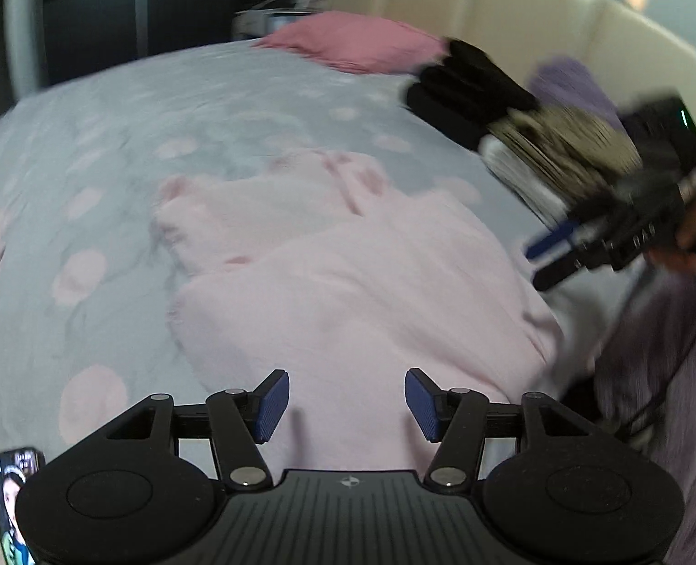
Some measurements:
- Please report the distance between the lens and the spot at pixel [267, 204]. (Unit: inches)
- Approx. 14.2 in
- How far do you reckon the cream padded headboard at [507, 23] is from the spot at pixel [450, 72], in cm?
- Approx. 59.1 cm
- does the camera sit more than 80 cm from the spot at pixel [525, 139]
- No
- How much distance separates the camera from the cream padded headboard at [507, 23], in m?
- Approx. 0.751 m
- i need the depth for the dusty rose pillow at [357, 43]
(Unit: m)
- Approx. 0.849 m
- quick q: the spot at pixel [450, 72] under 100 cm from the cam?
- Yes
